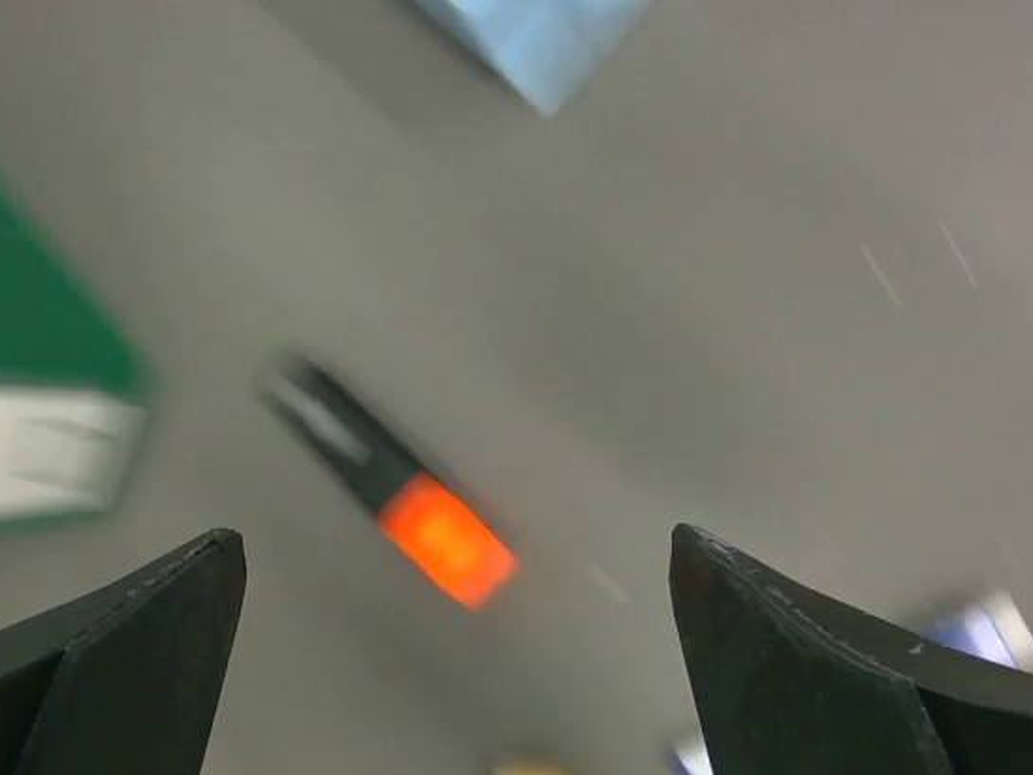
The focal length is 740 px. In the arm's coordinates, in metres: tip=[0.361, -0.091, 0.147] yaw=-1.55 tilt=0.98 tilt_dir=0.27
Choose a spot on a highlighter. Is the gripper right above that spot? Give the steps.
Highlighter: pixel (392, 486)
Where the gripper would land: (574, 525)
Gap right in the picture ≈ -0.063 m
Gap up in the picture ≈ 0.014 m
Picture right, in the arm's axes = (cos(yaw), sin(yaw)) = (cos(-1.55), sin(-1.55)) = (0.021, -1.000)
Picture up, in the arm's axes = (-sin(yaw), cos(yaw)) = (1.000, 0.021)
Move = gap right · picture right + gap up · picture up = -0.063 · (0.021, -1.000) + 0.014 · (1.000, 0.021) = (0.013, 0.063) m
Goal = tip + move = (0.361, -0.091) + (0.013, 0.063) = (0.374, -0.028) m
Length of the move = √(0.013² + 0.063²) = 0.064 m
Lined up (within 0.02 m)? 0.064 ≥ 0.02, so no
